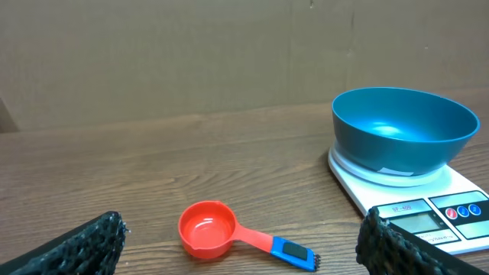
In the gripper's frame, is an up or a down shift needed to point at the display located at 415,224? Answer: In the tool frame, pointing straight at the display located at 415,224 requires the gripper to move down.
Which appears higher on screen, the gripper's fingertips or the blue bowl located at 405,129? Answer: The blue bowl located at 405,129 is higher in the photo.
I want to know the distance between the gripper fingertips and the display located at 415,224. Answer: That's about 263 mm.
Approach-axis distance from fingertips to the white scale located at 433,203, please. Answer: Still 156 mm.
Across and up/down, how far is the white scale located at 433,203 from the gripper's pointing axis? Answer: Move 223 mm to the right and 125 mm down.
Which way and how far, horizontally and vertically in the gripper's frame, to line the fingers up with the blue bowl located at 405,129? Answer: In the gripper's frame, pointing the fingers straight at the blue bowl located at 405,129 calls for a shift of 249 mm to the right and 85 mm down.
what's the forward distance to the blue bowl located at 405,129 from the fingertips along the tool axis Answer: About 281 mm.
